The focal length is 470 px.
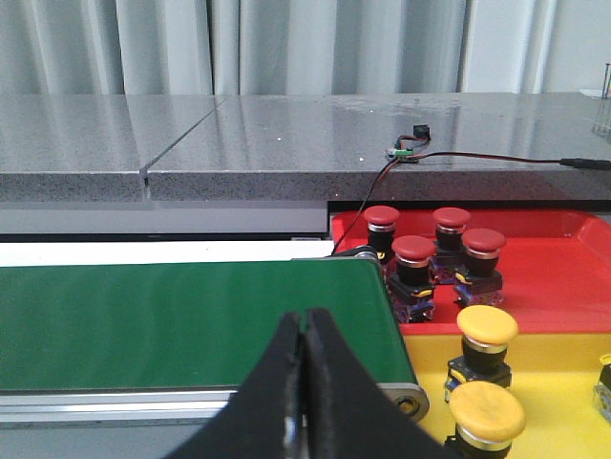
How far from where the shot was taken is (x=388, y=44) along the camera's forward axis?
1.177m

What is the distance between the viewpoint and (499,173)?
559 mm

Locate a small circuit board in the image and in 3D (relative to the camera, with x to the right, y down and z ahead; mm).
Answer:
(405, 148), at (130, -88, 596)

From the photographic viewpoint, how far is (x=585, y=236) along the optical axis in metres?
0.579

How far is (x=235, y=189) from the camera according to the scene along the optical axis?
0.570m

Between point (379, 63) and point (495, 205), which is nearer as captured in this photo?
point (495, 205)

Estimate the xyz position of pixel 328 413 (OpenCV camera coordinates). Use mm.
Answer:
(4, 30, 73)

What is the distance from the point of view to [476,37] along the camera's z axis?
1.149 meters

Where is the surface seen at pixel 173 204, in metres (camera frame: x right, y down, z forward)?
(-0.163, -0.018, 0.595)

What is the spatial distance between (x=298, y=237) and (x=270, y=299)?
0.264 meters

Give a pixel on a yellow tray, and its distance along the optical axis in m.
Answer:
(562, 369), 0.375 m

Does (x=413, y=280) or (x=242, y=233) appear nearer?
(x=413, y=280)

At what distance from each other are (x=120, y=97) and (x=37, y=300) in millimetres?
876

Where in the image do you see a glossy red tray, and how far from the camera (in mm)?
(562, 278), 507 mm

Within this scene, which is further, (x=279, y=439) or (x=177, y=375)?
(x=177, y=375)

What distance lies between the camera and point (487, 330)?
305 millimetres

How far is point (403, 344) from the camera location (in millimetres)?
309

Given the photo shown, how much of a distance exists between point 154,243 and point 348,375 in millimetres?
557

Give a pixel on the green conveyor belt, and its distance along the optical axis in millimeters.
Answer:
[191, 316], 339 millimeters

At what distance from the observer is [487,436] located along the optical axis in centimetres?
23.4

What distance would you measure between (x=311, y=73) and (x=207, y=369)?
1.056m
